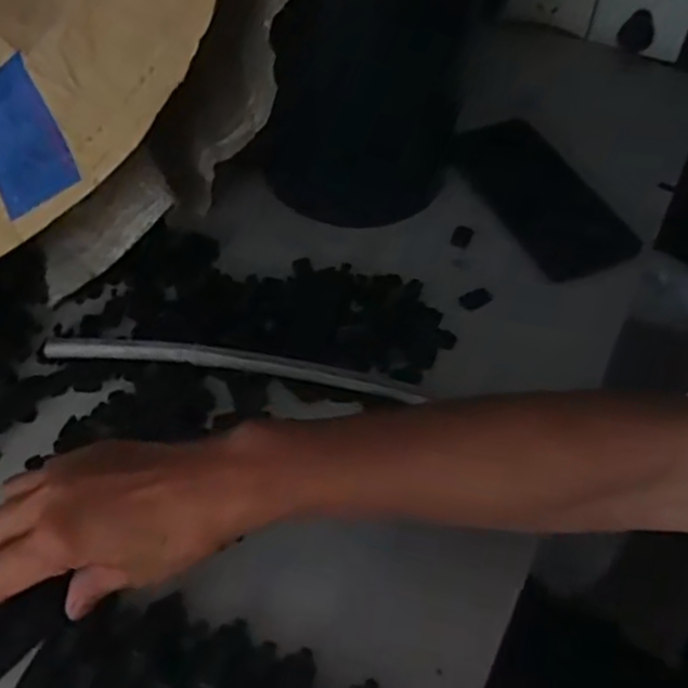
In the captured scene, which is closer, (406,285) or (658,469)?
(658,469)

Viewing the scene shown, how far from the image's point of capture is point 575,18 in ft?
2.476

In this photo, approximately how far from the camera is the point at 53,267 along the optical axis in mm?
531

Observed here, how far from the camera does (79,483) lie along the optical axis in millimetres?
360

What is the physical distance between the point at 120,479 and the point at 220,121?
0.894ft

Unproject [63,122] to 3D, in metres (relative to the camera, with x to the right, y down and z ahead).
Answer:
(-0.167, -0.132, 0.457)

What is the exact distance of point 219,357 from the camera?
0.490m

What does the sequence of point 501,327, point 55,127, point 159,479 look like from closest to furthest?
point 159,479 < point 55,127 < point 501,327

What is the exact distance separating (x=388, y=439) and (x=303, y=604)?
113 millimetres

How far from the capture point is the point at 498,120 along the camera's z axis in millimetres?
642

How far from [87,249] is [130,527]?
247 mm

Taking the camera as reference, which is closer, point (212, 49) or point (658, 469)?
point (658, 469)

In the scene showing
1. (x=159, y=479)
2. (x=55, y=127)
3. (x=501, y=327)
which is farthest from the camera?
(x=501, y=327)

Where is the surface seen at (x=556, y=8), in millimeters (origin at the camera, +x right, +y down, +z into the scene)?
(203, -322, 754)

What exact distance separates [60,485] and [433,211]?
0.358 meters

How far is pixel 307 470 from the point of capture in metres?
0.359

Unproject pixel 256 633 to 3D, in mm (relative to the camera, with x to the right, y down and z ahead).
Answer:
(-45, 148, 410)

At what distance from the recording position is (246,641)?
40.6cm

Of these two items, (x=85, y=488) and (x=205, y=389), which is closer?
(x=85, y=488)

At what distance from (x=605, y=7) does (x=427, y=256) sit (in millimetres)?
354

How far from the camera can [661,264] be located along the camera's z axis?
75.2 centimetres

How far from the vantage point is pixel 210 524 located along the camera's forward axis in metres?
0.352

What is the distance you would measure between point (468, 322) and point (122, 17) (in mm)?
292
